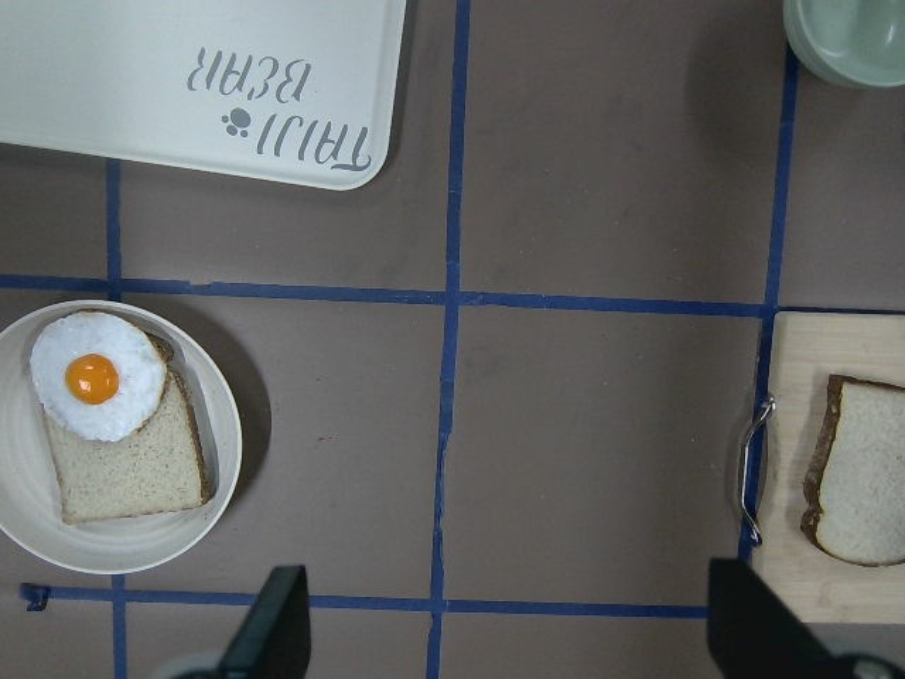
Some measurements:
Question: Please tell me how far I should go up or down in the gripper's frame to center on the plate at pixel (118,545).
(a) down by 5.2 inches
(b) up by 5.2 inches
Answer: (a) down by 5.2 inches

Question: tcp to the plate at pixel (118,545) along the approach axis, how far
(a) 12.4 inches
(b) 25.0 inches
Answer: (a) 12.4 inches

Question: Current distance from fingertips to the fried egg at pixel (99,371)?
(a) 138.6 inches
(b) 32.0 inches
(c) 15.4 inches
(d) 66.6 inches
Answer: (c) 15.4 inches

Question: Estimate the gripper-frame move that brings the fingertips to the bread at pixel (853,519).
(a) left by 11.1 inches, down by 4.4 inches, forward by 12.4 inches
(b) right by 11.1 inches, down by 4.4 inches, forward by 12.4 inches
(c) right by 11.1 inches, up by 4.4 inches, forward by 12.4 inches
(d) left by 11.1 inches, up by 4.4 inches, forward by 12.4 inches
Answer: (b) right by 11.1 inches, down by 4.4 inches, forward by 12.4 inches

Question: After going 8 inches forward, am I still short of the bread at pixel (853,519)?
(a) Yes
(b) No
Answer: (a) Yes

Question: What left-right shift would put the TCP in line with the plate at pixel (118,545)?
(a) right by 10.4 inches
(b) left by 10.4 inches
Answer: (b) left by 10.4 inches

